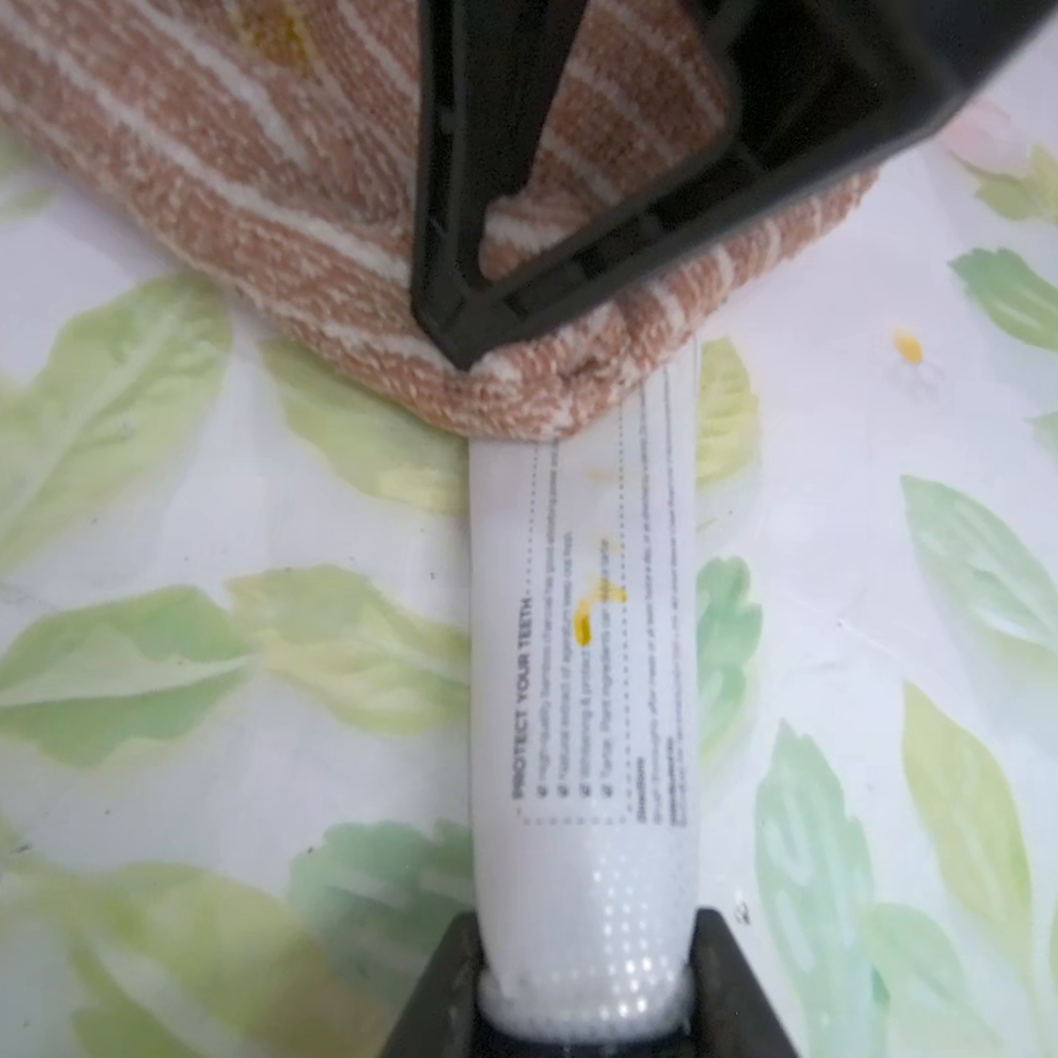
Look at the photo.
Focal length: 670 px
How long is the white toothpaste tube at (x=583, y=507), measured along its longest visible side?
85 mm.

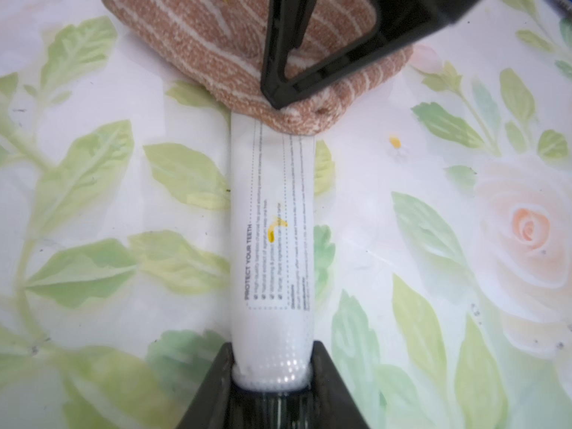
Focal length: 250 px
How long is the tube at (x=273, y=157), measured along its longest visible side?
106 mm.

